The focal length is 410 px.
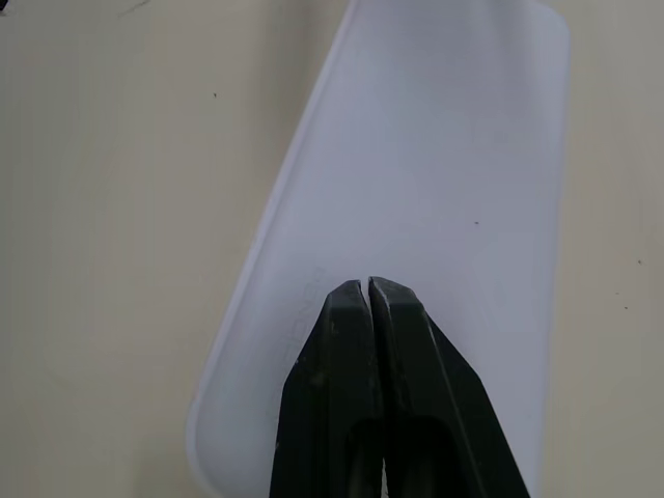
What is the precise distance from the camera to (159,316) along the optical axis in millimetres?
106

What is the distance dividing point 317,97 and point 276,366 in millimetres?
93

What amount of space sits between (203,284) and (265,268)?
19 millimetres

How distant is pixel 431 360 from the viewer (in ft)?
0.21

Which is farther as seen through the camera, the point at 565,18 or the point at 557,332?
the point at 565,18

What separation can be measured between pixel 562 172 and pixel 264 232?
0.11m

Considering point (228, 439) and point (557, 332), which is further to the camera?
point (557, 332)

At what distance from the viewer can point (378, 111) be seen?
0.13 m

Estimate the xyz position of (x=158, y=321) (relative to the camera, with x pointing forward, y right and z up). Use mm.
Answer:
(105, -44, -18)

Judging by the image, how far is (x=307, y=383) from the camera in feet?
0.21

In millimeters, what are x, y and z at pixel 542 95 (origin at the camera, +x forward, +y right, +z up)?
(161, 85, 61)

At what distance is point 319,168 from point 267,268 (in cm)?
3.4

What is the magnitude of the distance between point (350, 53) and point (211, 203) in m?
0.08

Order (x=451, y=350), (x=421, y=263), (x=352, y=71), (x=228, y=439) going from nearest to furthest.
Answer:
(x=451, y=350) < (x=228, y=439) < (x=421, y=263) < (x=352, y=71)

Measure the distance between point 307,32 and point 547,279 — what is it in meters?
0.12

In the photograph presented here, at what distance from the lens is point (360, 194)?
11.7 cm

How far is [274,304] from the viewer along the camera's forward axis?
3.93 inches

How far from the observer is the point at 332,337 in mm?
70

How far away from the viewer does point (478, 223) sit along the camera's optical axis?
0.438ft

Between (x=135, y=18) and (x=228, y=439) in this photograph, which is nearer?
(x=228, y=439)

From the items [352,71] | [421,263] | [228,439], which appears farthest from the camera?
[352,71]

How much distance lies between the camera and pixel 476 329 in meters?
0.12

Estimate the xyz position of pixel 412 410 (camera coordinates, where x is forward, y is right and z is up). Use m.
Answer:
(0.059, 0.012, -0.023)
